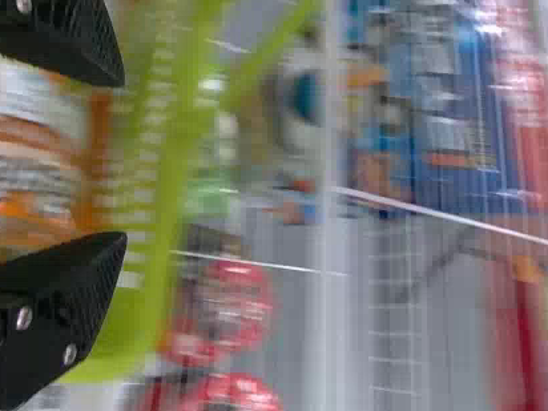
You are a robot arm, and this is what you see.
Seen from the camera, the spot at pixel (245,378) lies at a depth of 598 millimeters.
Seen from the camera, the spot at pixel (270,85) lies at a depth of 519 millimeters.
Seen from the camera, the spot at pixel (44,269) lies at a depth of 146 millimeters.
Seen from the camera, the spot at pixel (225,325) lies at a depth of 602 millimeters.
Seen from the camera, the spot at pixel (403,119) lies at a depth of 419 millimeters.
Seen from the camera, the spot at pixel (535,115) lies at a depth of 422 millimeters.
